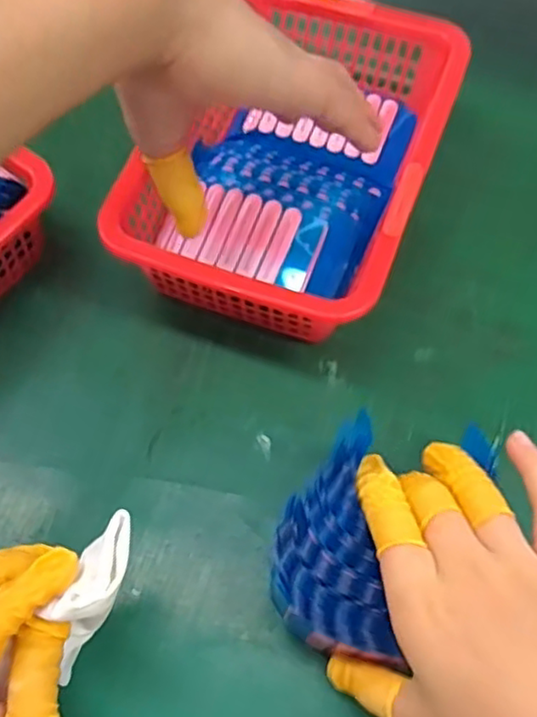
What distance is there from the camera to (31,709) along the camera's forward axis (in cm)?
22.9

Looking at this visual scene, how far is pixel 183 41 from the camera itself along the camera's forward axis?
25.7 cm

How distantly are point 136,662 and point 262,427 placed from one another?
147 mm

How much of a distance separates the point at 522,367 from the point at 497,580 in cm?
18.2

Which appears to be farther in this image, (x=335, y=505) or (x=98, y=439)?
(x=98, y=439)

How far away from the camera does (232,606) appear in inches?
12.70

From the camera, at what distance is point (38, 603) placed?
235 mm

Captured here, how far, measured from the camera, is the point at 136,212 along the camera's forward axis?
15.50 inches

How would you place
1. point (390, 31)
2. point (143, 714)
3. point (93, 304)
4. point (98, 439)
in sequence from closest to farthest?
1. point (143, 714)
2. point (98, 439)
3. point (93, 304)
4. point (390, 31)

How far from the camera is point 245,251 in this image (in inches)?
14.92

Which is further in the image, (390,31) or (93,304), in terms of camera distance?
(390,31)

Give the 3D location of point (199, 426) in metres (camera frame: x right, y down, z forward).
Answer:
(-0.041, 0.041, 0.378)

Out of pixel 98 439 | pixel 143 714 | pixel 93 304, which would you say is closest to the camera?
pixel 143 714

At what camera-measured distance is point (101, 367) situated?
0.395m

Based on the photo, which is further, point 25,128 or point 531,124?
point 531,124

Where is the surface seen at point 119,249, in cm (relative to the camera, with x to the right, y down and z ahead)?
(-8.2, -5.7, 36.5)

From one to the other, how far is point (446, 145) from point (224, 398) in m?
0.234

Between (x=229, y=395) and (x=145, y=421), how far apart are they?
0.170ft

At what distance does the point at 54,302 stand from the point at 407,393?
225mm

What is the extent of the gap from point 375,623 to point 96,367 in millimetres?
223

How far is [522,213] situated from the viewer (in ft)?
1.496

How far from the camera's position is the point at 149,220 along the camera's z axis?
1.325ft

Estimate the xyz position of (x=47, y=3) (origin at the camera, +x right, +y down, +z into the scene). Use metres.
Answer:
(-0.067, -0.103, 0.210)
